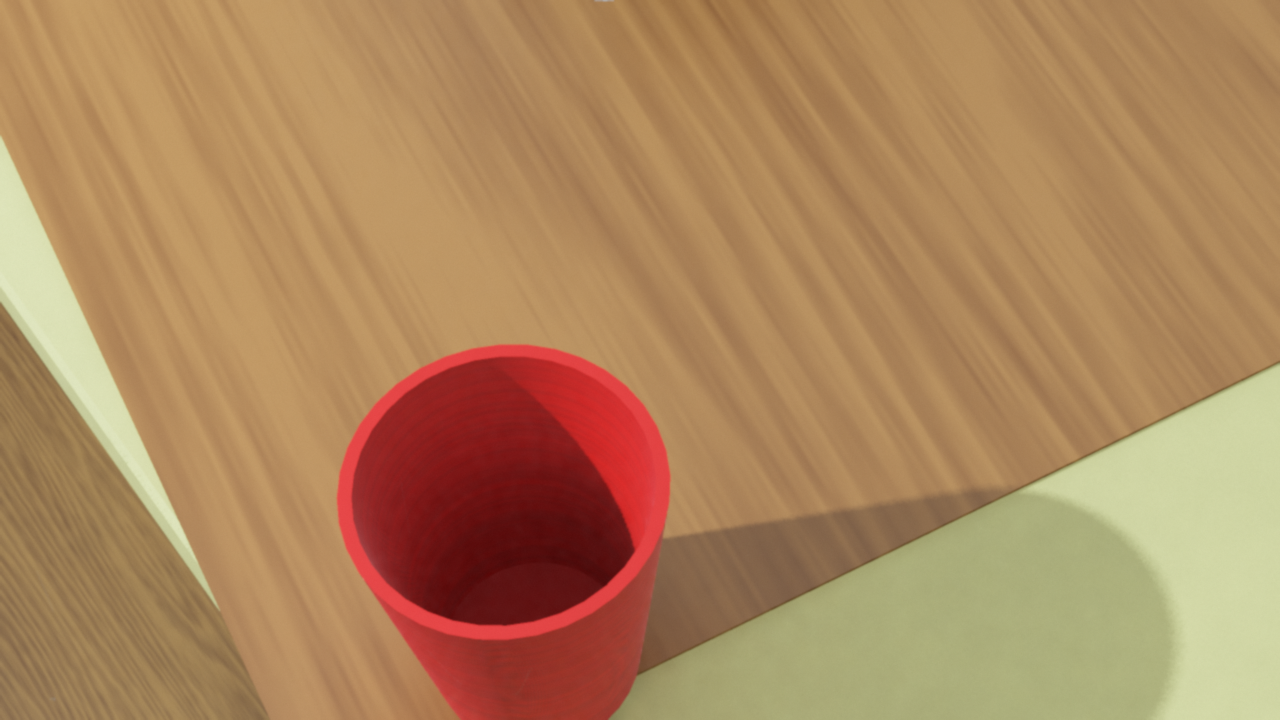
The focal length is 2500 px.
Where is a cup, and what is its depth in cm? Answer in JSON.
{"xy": [511, 528], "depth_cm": 57.7}
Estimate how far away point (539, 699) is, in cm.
53.4
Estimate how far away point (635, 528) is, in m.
0.545
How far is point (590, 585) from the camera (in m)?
0.585
